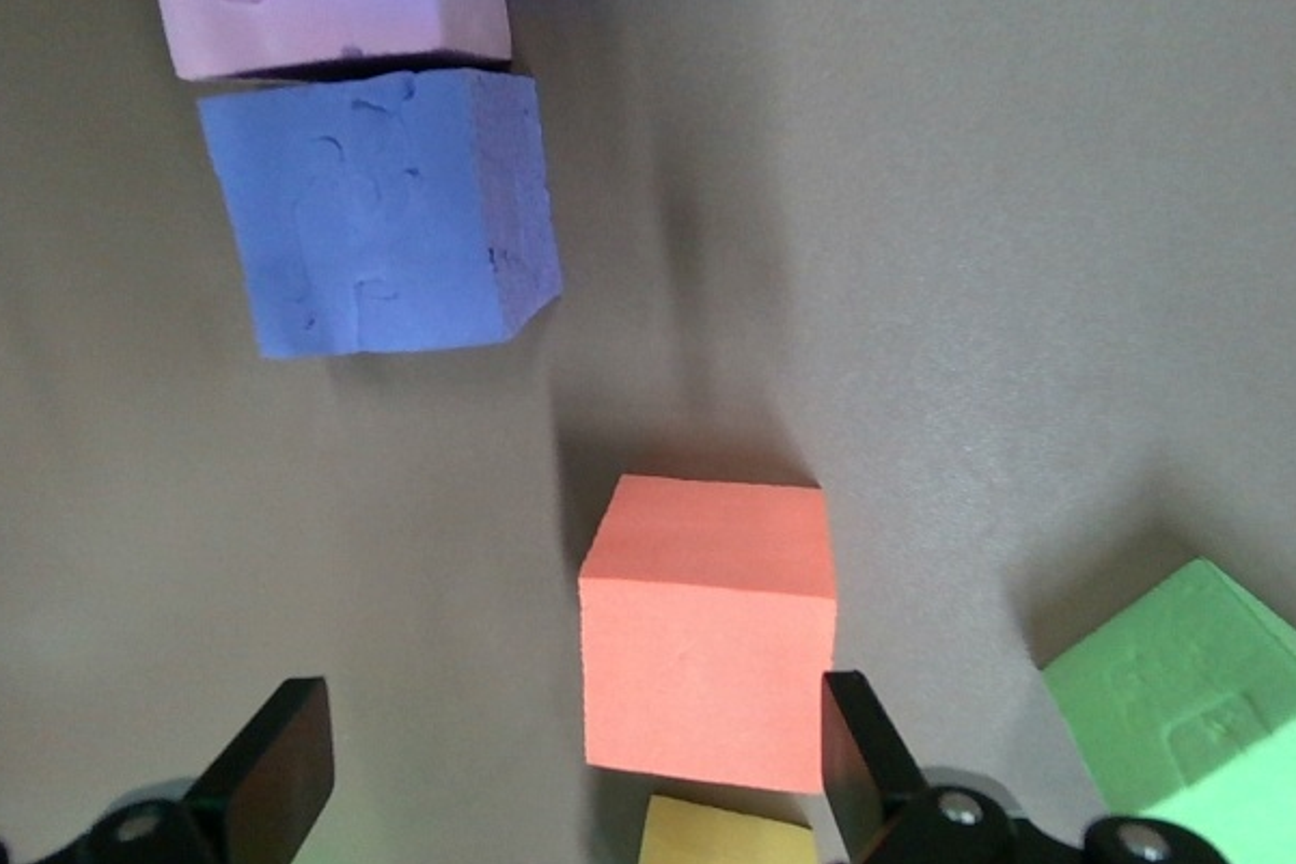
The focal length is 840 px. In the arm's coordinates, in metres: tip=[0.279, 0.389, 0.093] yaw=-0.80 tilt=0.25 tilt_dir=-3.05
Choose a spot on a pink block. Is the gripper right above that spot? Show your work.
Pink block: pixel (706, 576)
Spot straight below the gripper: (617, 561)
Gap right in the picture ≈ 0.022 m
Gap up in the picture ≈ 0.000 m
Picture right, in the arm's axes = (cos(yaw), sin(yaw)) = (cos(-0.80), sin(-0.80)) = (0.697, -0.717)
Picture up, in the arm's axes = (-sin(yaw), cos(yaw)) = (0.717, 0.697)
Move = gap right × picture right + gap up × picture up = 0.022 × (0.697, -0.717) + 0.000 × (0.717, 0.697) = (0.015, -0.016) m
New position = tip + move = (0.279, 0.389) + (0.015, -0.016) = (0.294, 0.373) m
Distance to move = √(0.015² + (-0.016)²) = 0.022 m
Lined up (within 0.02 m)? 0.022 ≥ 0.02, so no
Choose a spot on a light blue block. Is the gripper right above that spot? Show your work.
Light blue block: pixel (384, 199)
Spot straight below the gripper: (617, 561)
Gap right in the picture ≈ -0.048 m
Gap up in the picture ≈ 0.090 m
Picture right, in the arm's axes = (cos(yaw), sin(yaw)) = (cos(-0.80), sin(-0.80)) = (0.697, -0.717)
Picture up, in the arm's axes = (-sin(yaw), cos(yaw)) = (0.717, 0.697)
Move = gap right × picture right + gap up × picture up = -0.048 × (0.697, -0.717) + 0.090 × (0.717, 0.697) = (0.031, 0.097) m
New position = tip + move = (0.279, 0.389) + (0.031, 0.097) = (0.310, 0.486) m
Distance to move = √(0.031² + 0.097²) = 0.102 m
Lined up (within 0.02 m)? 0.102 ≥ 0.02, so no
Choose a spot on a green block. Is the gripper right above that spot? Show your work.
Green block: pixel (1184, 699)
Spot straight below the gripper: (617, 561)
Gap right in the picture ≈ 0.144 m
Gap up in the picture ≈ -0.035 m
Picture right, in the arm's axes = (cos(yaw), sin(yaw)) = (cos(-0.80), sin(-0.80)) = (0.697, -0.717)
Picture up, in the arm's axes = (-sin(yaw), cos(yaw)) = (0.717, 0.697)
Move = gap right × picture right + gap up × picture up = 0.144 × (0.697, -0.717) + (-0.035) × (0.717, 0.697) = (0.075, -0.128) m
New position = tip + move = (0.279, 0.389) + (0.075, -0.128) = (0.354, 0.261) m
Distance to move = √(0.075² + (-0.128)²) = 0.148 m
Lined up (within 0.02 m)? 0.148 ≥ 0.02, so no
